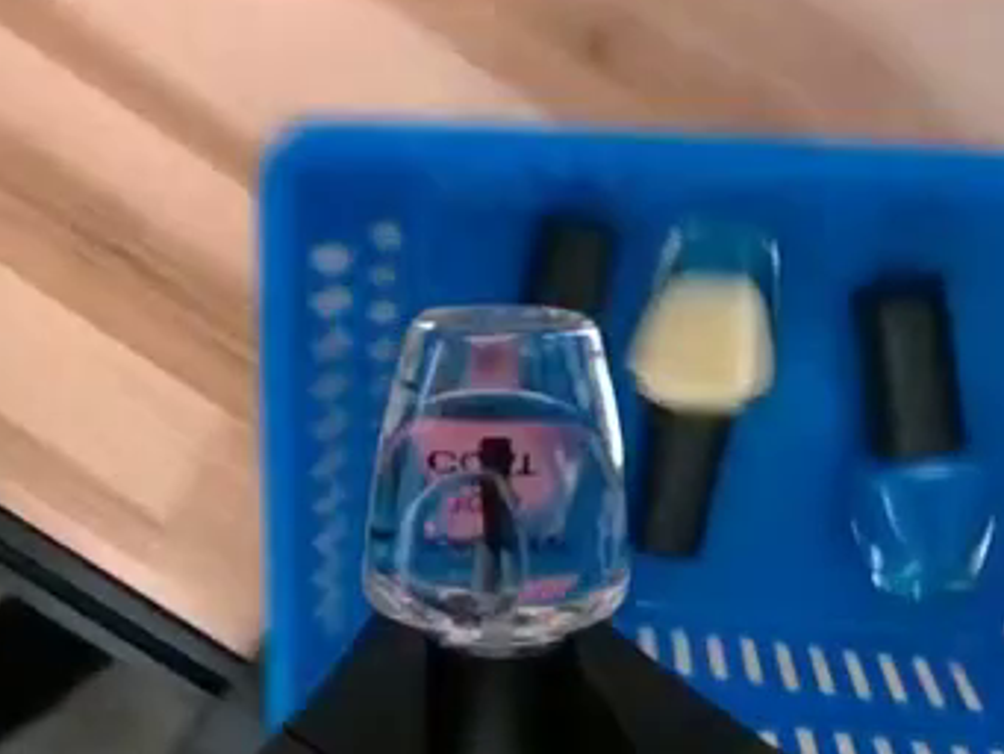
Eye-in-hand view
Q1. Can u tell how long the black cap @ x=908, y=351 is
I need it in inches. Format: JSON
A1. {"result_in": 1.3}

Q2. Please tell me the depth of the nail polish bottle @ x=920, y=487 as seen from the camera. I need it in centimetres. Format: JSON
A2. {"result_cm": 17.2}

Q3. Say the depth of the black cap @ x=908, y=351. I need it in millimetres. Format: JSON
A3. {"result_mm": 167}

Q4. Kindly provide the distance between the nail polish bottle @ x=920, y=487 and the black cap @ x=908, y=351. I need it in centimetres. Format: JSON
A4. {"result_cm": 2.5}

